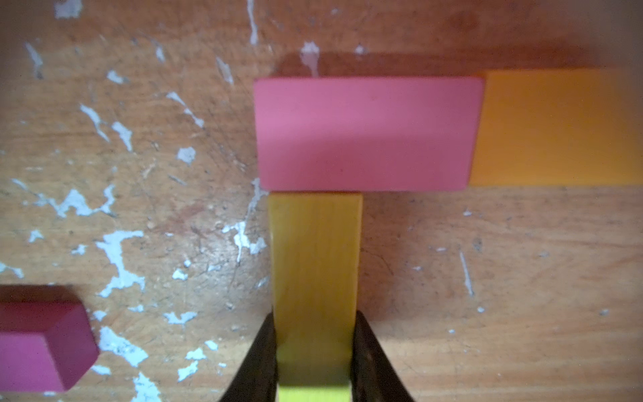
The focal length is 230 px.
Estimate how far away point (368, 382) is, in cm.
6.6
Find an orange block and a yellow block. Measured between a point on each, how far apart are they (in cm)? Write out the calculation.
Orange block: pixel (557, 128), depth ≈ 6.1 cm
Yellow block: pixel (315, 261), depth ≈ 7.4 cm
Offset in the image plane ≈ 7.6 cm
Depth offset = 7.4 - 6.1 = 1.3 cm
Distance = √(offset in the image plane² + depth offset²) = √(7.6² + 1.3²) = 7.7 cm
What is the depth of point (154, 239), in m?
0.091
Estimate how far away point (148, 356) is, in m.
0.106
